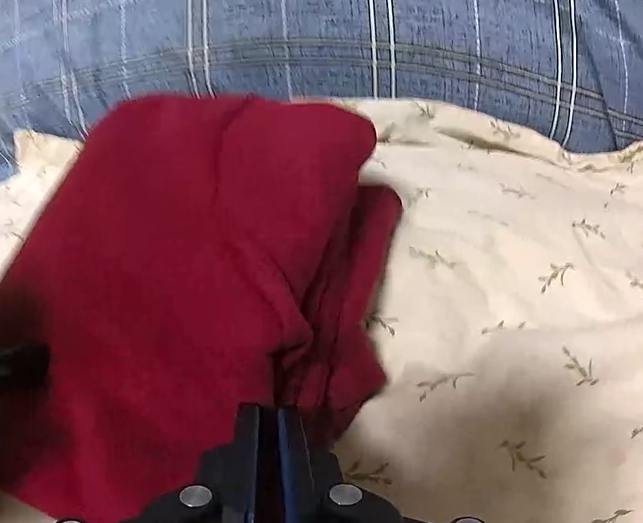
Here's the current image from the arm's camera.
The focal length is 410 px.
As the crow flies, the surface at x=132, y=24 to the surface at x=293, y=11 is 15.2 centimeters.
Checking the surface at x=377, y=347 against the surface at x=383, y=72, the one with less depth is the surface at x=377, y=347.
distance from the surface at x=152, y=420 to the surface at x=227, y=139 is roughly 13.9 centimeters
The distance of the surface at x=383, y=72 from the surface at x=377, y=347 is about 23.3 centimeters.
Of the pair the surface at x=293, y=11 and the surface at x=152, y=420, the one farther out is the surface at x=293, y=11.
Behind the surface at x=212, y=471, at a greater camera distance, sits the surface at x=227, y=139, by 11.9 centimeters.
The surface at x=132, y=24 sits 30.7 centimeters from the camera.
